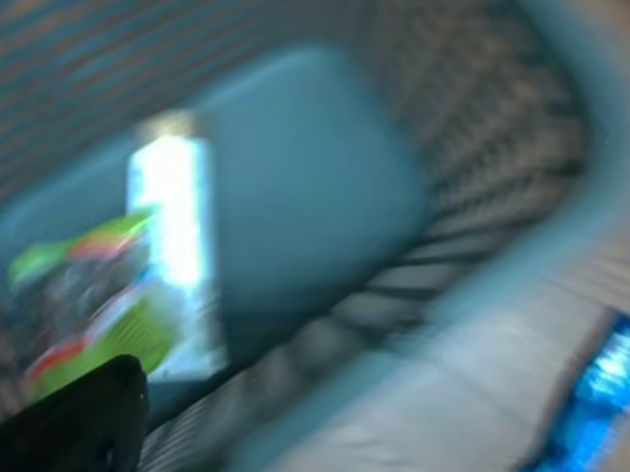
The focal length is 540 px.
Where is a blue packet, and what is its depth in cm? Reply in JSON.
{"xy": [599, 403], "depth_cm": 48.0}
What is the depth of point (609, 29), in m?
0.611
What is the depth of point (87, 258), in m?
0.410
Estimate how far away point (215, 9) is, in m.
0.407
